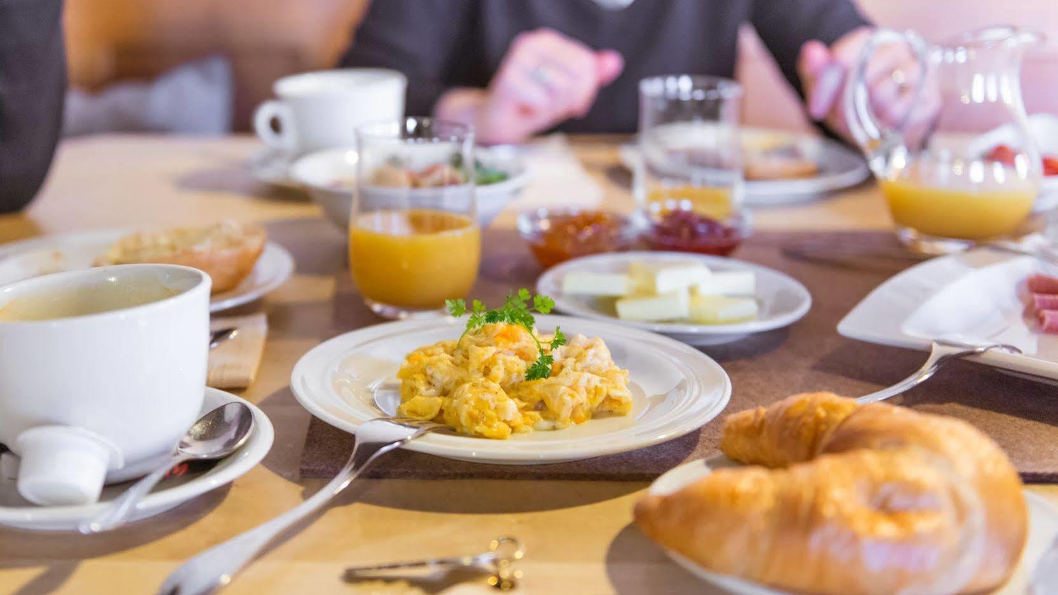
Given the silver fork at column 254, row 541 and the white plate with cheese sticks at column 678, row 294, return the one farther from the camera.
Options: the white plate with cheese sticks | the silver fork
the white plate with cheese sticks
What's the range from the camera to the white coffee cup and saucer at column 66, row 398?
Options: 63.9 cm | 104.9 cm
63.9 cm
